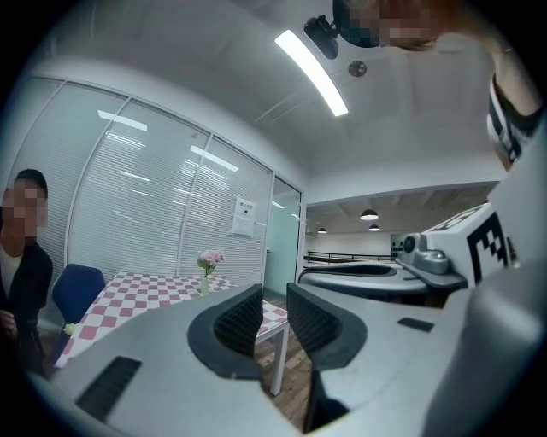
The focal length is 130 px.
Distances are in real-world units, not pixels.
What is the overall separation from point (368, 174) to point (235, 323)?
2.702 m

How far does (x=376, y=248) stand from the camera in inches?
168.67

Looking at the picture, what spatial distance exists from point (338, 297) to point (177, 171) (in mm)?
1527

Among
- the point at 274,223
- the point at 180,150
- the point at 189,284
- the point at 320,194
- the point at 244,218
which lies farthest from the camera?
the point at 320,194

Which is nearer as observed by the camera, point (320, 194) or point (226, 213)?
point (226, 213)

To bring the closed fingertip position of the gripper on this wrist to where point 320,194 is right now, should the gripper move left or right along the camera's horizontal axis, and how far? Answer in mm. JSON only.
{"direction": "right", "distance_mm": 952}

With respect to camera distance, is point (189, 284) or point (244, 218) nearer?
point (189, 284)

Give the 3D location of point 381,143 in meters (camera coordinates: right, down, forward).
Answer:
(2.027, -1.447, 1.796)

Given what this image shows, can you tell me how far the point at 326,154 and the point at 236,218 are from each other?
2.533m

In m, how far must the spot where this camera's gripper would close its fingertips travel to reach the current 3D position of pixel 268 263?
2.433

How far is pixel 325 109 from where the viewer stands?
1834mm

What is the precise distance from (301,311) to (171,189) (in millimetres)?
1434

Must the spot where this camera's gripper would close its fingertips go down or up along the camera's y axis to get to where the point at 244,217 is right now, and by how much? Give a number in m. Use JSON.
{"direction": "up", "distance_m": 0.087}

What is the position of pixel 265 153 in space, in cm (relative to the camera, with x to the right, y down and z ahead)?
(-15.3, -110.8, 198.2)

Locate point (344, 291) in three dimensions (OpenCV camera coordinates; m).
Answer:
(0.053, 0.055, 0.084)

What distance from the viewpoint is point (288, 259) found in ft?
7.940

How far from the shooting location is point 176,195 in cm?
106.5

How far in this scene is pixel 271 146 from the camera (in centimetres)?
210.3

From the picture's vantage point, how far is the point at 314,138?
2.560 meters

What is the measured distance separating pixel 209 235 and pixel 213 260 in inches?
24.66

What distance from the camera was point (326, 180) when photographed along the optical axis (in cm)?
256.2

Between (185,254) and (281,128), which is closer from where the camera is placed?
(185,254)

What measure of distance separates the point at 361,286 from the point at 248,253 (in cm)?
166.1

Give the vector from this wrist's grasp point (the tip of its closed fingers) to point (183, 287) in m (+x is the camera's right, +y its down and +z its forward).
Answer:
(-0.711, 0.468, 0.689)

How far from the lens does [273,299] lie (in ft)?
7.616

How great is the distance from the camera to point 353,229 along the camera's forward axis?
443.4cm

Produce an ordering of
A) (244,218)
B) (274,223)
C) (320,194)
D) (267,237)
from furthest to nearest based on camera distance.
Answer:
(320,194)
(274,223)
(267,237)
(244,218)
